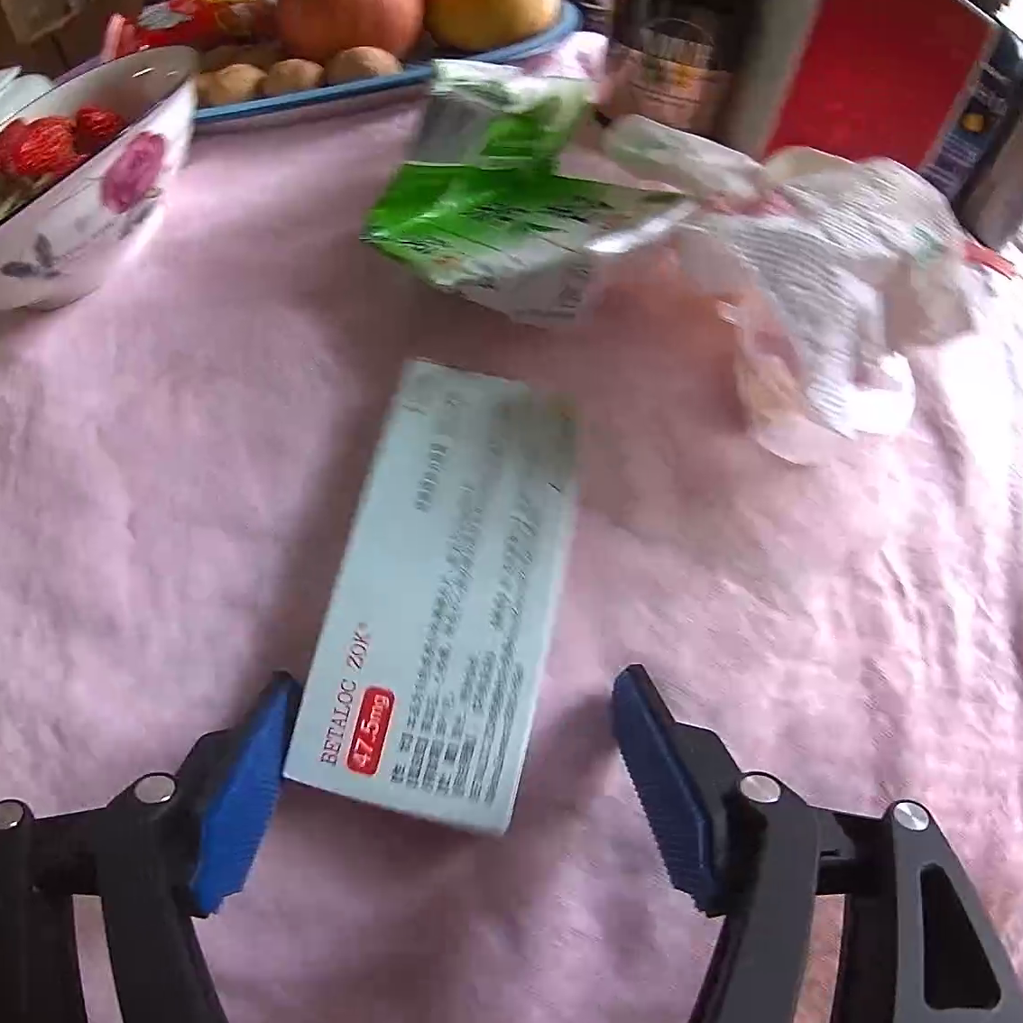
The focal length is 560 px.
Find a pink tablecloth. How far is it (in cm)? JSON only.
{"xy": [144, 463], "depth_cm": 13.9}
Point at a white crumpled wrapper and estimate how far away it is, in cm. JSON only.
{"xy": [838, 301], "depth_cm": 9.4}
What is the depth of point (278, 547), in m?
0.132
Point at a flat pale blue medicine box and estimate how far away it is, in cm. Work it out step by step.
Pixel: (450, 590)
Edges: (340, 567), (555, 621)
Span in pixels = √((555 - 340)² + (621 - 567)²) = 222 px
Real span ≈ 4.6 cm
Distance = focal length × real span / span in pixels = 560 × 4.6 / 222 = 11.6 cm
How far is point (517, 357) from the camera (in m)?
0.151
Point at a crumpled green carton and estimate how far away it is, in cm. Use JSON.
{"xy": [496, 221], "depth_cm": 14.9}
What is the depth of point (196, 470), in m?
0.139
